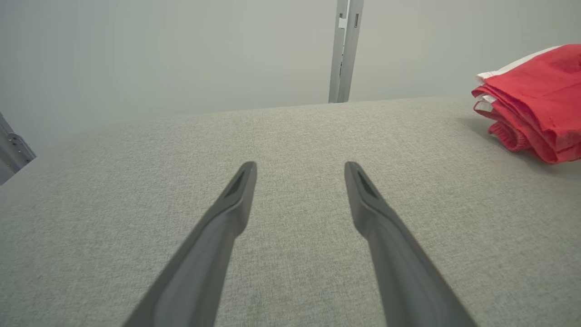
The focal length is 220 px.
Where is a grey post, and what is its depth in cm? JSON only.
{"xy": [348, 52], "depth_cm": 67.1}
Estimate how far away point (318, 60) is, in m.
0.669
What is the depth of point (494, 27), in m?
0.698
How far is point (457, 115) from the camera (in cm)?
37.6
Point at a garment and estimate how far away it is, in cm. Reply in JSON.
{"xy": [535, 104], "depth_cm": 24.9}
